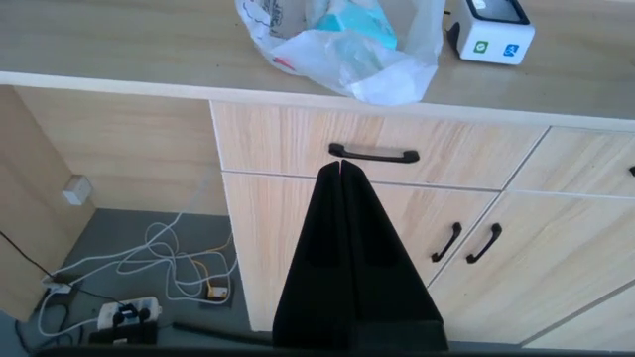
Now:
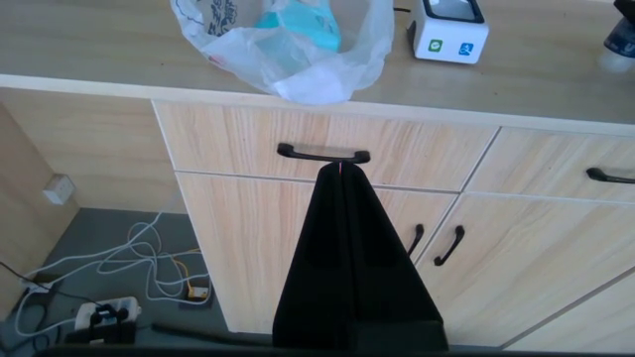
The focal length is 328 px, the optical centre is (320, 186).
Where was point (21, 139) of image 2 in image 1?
[44, 140]
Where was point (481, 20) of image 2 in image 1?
[527, 21]
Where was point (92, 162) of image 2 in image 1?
[112, 163]
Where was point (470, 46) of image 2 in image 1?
[515, 47]
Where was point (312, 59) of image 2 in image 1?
[383, 61]
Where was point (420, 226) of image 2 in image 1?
[457, 224]
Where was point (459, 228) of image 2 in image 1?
[496, 226]
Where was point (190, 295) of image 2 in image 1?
[210, 294]
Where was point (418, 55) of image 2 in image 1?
[463, 56]
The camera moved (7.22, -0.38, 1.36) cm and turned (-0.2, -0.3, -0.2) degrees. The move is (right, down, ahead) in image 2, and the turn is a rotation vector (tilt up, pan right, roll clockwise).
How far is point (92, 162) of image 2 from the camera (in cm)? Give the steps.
Same point in image 1: (112, 163)
Lens distortion: small
Without the rotation = (112, 163) rotated by (0.2, 0.3, 0.2) degrees = (114, 161)
Shift in x = 114 − 92 = 22 px
Pixels from centre = 114 − 320 = -206 px
Depth = (focal length × move right − pixels from centre × move ahead) / shift = (328 × 7.22 − (-206) × 1.36) / 22 = (2368.16 − (-280.16)) / 22 = 2648.32 / 22 = 120.4 cm
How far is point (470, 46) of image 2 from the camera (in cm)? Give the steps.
Same point in image 1: (515, 47)
Lens distortion: small
Without the rotation = (515, 47) rotated by (0.2, 0.3, 0.2) degrees = (518, 46)
Shift in x = 518 − 470 = 48 px
Pixels from centre = 518 − 320 = 198 px
Depth = (focal length × move right − pixels from centre × move ahead) / shift = (328 × 7.22 − 198 × 1.36) / 48 = (2368.16 − 269.28) / 48 = 2098.88 / 48 = 43.7 cm
